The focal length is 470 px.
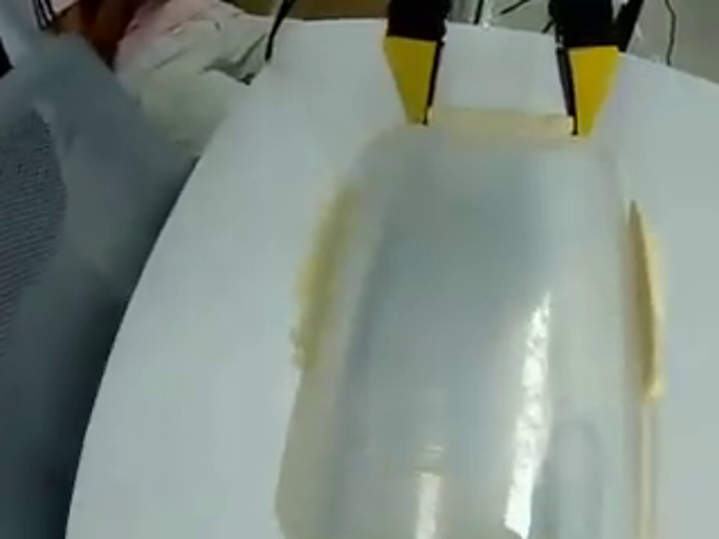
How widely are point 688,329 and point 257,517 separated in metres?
0.273

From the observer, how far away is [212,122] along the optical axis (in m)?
0.789

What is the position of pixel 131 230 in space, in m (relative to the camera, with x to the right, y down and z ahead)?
(-0.177, -0.038, 0.338)

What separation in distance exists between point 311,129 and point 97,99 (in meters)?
0.174

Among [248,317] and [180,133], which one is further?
[180,133]

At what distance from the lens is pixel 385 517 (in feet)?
0.547

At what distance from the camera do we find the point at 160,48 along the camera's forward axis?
2.730ft

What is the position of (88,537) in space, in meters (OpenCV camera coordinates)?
(-0.159, 0.133, 0.201)

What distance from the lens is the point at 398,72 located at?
0.615 ft

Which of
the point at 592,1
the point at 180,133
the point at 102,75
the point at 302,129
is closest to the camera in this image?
the point at 592,1

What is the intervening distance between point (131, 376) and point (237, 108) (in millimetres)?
258

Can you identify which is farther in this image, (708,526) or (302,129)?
(302,129)

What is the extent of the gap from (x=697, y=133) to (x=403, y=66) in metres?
0.361

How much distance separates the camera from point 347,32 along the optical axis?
49.0 centimetres

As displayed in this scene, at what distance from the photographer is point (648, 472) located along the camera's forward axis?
188 mm

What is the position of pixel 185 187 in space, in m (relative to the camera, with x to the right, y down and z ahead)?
(-0.136, -0.068, 0.351)

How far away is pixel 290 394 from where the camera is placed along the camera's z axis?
0.239 m

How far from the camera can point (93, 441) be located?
235 millimetres

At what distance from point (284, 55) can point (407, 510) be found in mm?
456

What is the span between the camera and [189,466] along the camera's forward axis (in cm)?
22.0

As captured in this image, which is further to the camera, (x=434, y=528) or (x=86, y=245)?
(x=86, y=245)

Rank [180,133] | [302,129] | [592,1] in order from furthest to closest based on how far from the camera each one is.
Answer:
[180,133]
[302,129]
[592,1]

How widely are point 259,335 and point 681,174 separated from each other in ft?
1.152
